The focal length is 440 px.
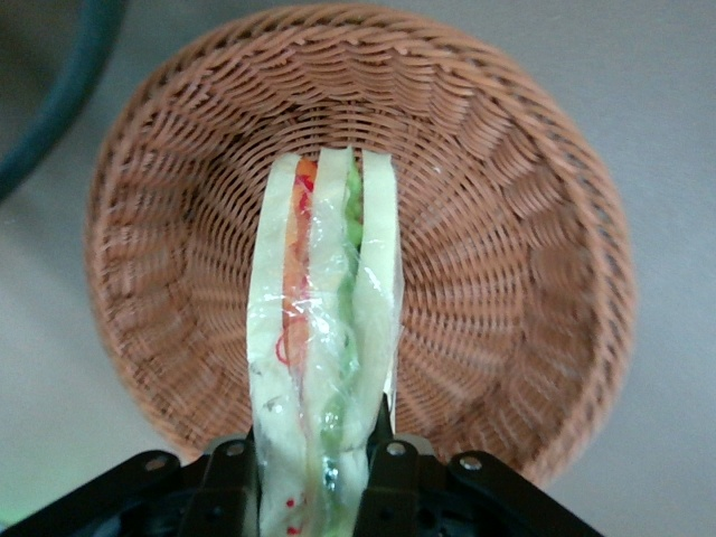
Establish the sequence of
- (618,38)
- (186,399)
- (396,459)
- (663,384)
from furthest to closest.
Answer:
(186,399) → (663,384) → (618,38) → (396,459)

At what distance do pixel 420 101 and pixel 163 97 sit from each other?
0.410 feet

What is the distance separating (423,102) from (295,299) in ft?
0.414

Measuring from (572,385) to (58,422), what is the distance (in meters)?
0.419

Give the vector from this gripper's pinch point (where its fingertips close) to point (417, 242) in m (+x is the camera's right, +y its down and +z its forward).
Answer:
(0.044, -0.071, 0.082)

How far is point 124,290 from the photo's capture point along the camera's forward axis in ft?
0.868

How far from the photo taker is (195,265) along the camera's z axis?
0.285 metres

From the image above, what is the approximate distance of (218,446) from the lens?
0.117 metres

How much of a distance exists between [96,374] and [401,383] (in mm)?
256

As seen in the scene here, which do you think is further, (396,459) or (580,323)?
(580,323)

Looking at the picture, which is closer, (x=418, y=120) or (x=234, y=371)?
(x=418, y=120)

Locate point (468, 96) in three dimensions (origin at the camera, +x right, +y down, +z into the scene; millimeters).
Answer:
(47, -77, 188)

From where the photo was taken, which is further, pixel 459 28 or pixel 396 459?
pixel 459 28

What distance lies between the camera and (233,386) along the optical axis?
0.305m

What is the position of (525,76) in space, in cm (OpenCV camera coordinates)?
(6.6, -7.9, 17.3)

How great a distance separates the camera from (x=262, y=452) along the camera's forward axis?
0.124 metres

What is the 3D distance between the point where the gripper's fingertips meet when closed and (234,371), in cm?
16.0

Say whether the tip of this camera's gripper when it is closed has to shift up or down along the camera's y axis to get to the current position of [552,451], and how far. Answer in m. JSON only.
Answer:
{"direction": "down", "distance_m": 0.039}

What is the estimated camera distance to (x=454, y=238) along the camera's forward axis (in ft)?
0.788

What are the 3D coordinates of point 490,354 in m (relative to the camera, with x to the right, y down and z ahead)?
(0.077, 0.048, 0.258)

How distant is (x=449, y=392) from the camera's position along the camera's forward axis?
0.272 meters

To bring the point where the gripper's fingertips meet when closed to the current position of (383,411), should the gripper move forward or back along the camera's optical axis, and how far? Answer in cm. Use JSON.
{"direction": "back", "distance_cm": 2.5}

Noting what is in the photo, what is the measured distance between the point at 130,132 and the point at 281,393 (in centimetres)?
17.0

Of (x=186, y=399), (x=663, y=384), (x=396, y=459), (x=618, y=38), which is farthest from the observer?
(x=186, y=399)

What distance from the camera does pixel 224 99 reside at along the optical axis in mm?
222

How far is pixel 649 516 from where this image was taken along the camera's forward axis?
0.285 m

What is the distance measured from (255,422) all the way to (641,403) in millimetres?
244
